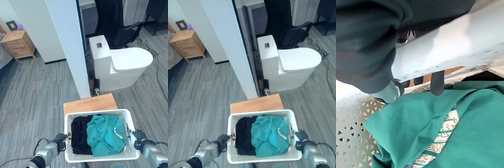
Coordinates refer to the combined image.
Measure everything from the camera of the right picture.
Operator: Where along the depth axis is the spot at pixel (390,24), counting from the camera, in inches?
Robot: 1.8
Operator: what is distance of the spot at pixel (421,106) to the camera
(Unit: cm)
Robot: 16.2
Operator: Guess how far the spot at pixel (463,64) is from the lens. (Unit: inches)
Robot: 4.2
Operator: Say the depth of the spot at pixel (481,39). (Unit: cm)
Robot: 6.6
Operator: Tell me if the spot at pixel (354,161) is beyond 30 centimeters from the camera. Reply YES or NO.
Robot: NO
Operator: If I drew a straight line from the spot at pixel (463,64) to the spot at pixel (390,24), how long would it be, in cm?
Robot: 8.1
